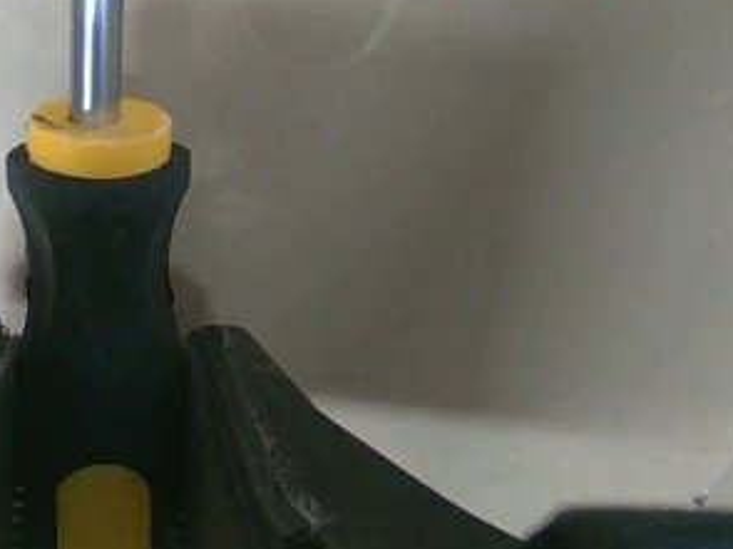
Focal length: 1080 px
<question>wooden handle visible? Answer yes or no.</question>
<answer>No.</answer>
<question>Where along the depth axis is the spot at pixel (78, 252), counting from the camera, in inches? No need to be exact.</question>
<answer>5</answer>
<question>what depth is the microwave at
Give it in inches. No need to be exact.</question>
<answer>Not found.</answer>
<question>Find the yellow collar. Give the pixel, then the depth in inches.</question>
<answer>(100, 142), 5 inches</answer>
